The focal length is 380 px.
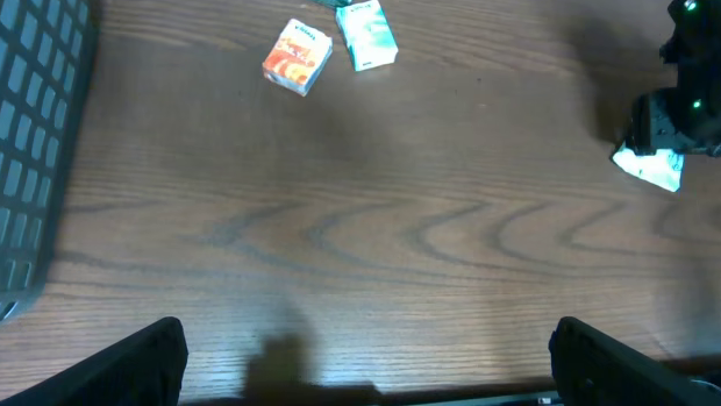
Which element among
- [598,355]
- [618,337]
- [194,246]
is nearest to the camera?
[598,355]

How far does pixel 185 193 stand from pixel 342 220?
16.6cm

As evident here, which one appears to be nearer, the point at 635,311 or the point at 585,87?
the point at 635,311

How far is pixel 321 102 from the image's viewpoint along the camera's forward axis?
44.2 cm

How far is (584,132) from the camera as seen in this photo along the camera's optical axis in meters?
0.499

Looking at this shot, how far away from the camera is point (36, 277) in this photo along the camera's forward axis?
34.4cm

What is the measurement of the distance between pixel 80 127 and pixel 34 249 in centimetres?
13.2

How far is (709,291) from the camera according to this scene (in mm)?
481

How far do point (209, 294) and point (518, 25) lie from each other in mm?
519

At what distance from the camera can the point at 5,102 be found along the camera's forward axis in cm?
27.6

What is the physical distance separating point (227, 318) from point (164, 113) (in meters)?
0.227

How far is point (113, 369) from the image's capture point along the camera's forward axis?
0.074m

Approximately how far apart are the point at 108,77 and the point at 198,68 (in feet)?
0.301

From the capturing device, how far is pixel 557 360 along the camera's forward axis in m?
0.088

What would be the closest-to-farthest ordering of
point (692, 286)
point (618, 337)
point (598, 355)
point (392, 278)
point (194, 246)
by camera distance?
point (598, 355), point (194, 246), point (392, 278), point (618, 337), point (692, 286)

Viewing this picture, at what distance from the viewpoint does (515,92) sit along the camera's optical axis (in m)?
0.493

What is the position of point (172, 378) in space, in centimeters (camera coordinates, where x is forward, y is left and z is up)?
(9.3, 4.7, -4.4)

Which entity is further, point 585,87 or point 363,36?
point 585,87

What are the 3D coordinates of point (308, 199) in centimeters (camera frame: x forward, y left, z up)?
(41.5, 5.7, 0.4)

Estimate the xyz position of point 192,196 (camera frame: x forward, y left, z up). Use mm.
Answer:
(394, 175, 7)

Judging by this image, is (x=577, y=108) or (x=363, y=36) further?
(x=577, y=108)

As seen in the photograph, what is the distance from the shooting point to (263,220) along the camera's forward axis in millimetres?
402

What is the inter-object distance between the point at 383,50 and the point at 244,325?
13.20 inches
